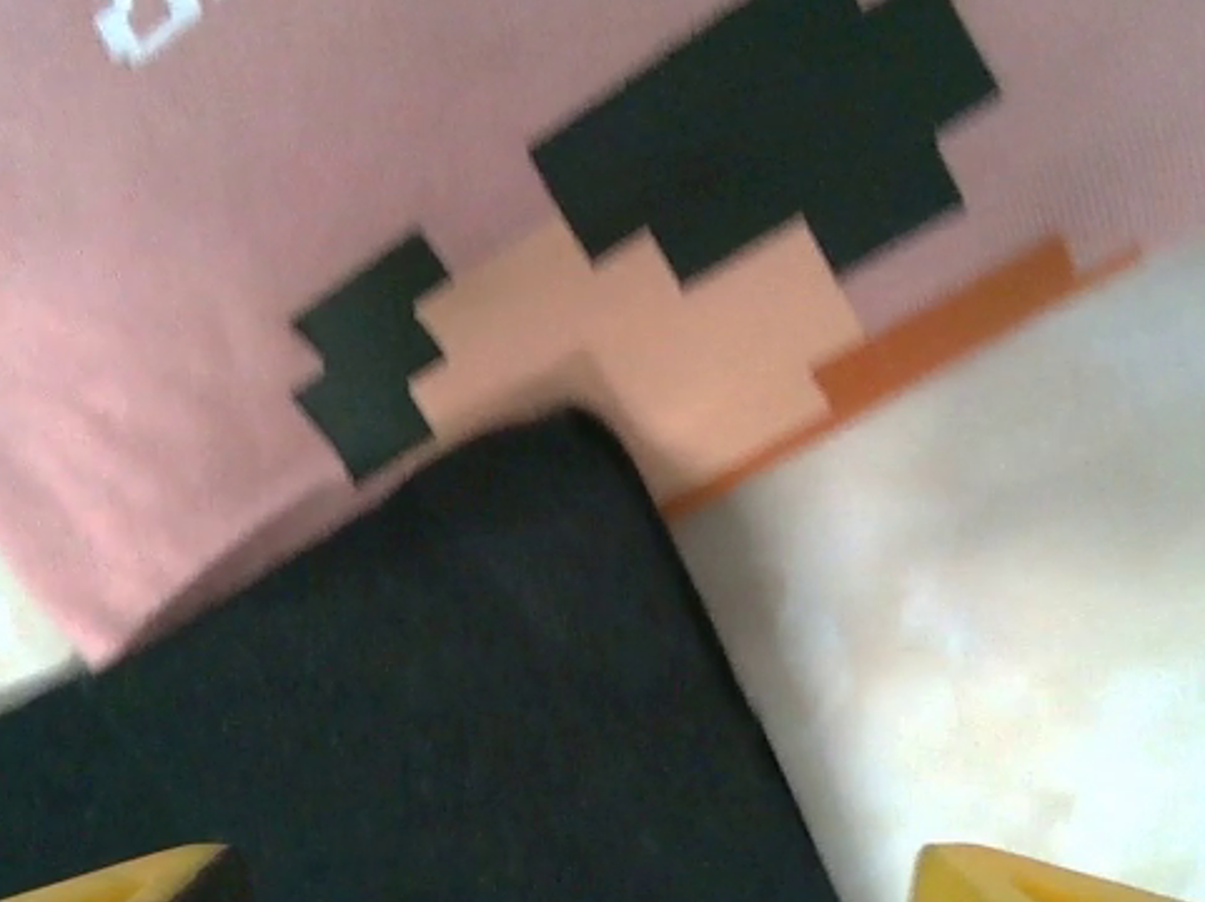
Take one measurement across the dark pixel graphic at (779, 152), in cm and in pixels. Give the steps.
True size ≈ 3.4 cm
Endpoints: (657, 237), (963, 27)
Size in pixels = √((963 − 657)² + (237 − 27)²) = 371 px
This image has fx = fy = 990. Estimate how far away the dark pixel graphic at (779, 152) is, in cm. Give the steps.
Depth = focal length × true size / size in pixels = 990 × 3.4 / 371 = 9.1 cm
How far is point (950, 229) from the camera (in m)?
0.10
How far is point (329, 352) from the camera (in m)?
0.12
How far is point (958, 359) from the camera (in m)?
0.11
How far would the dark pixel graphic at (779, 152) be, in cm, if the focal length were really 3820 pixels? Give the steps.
Depth = focal length × true size / size in pixels = 3820 × 3.4 / 371 = 35.0 cm
